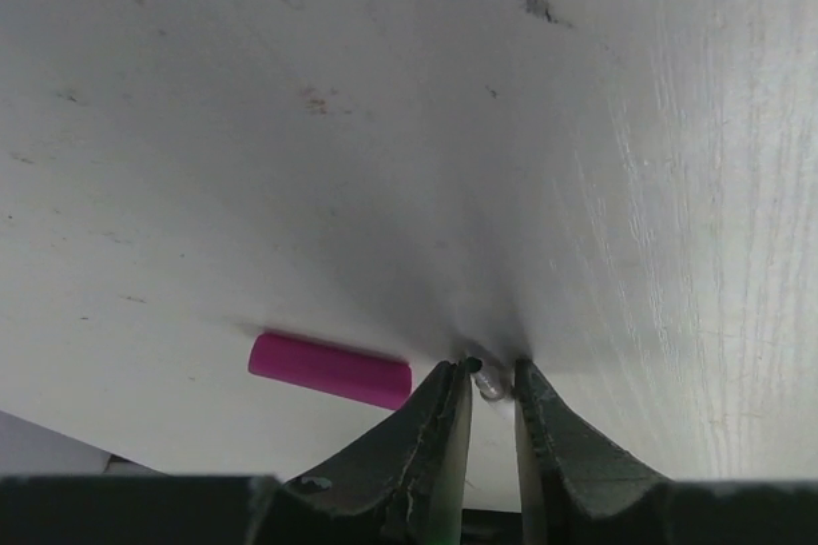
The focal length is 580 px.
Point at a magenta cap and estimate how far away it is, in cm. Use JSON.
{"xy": [329, 370], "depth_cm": 15.1}
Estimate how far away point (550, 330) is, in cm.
13.0
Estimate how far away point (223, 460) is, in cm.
30.1
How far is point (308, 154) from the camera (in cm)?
9.2
